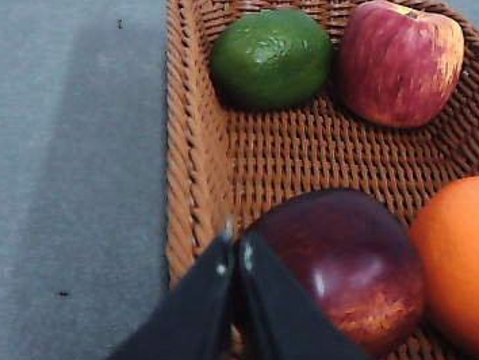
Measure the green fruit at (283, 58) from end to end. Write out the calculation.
Real span: about 7.1 cm
Endpoints: (211, 58), (332, 58)
Span in pixels = 332 - 211 = 121 px
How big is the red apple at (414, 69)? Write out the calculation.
Real span: about 6.8 cm
Endpoints: (338, 52), (456, 79)
Span in pixels = sqrt((456 - 338)^2 + (79 - 52)^2) = 121 px
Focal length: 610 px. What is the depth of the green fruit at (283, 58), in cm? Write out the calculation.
Distance = focal length * real span / span in pixels = 610 * 7.1 / 121 = 35.8 cm
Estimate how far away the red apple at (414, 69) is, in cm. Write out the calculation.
Distance = focal length * real span / span in pixels = 610 * 6.8 / 121 = 34.3 cm
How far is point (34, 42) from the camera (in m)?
0.417
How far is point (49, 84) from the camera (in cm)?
37.8
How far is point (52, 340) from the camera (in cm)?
23.3
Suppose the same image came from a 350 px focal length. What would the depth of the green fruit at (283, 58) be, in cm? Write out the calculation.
Distance = focal length * real span / span in pixels = 350 * 7.1 / 121 = 20.5 cm
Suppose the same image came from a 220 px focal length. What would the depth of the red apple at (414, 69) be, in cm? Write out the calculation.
Distance = focal length * real span / span in pixels = 220 * 6.8 / 121 = 12.4 cm
